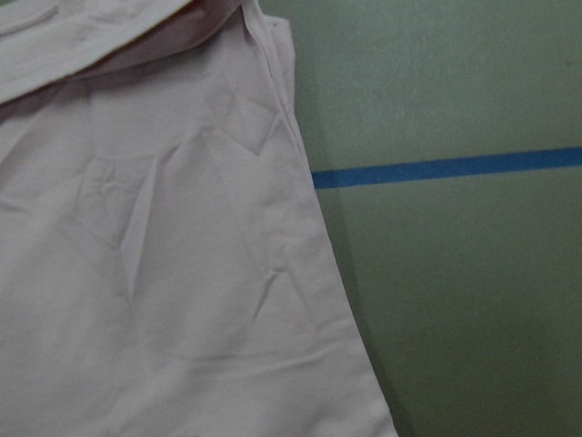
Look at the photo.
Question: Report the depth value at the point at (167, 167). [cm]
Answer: 22.8

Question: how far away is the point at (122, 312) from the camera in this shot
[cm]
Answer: 21.5

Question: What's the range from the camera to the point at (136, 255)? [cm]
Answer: 21.9

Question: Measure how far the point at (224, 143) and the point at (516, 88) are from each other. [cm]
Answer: 15.8

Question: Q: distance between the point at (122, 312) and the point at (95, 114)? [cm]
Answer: 11.4

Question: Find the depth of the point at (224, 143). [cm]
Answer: 22.7

